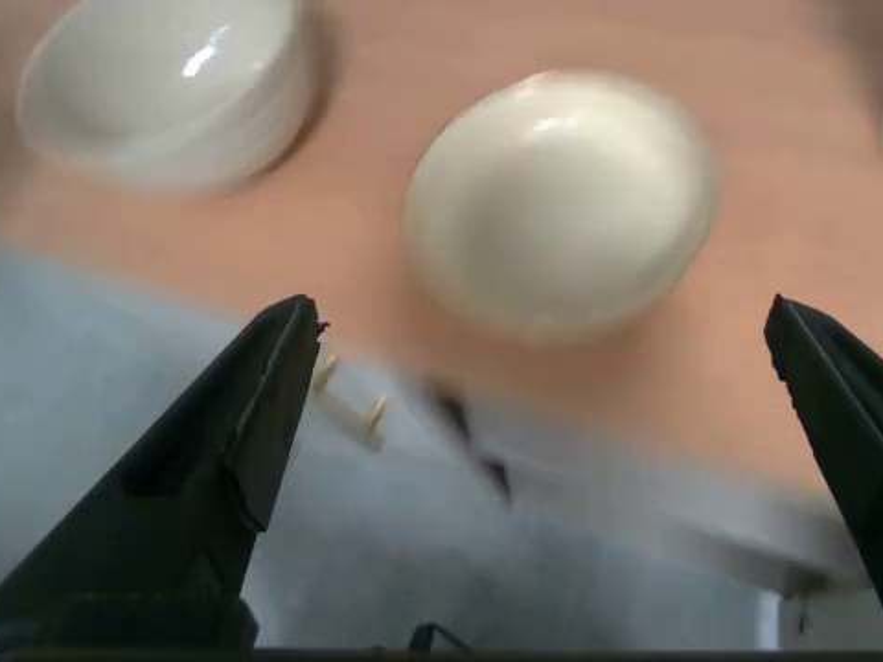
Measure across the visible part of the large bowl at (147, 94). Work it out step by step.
True span ≈ 14.8 cm
Opposite edges: (19, 94), (311, 94)
Span in the image = 311 - 19 = 292 px
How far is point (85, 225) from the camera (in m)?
0.38
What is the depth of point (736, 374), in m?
0.26
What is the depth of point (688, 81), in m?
0.34
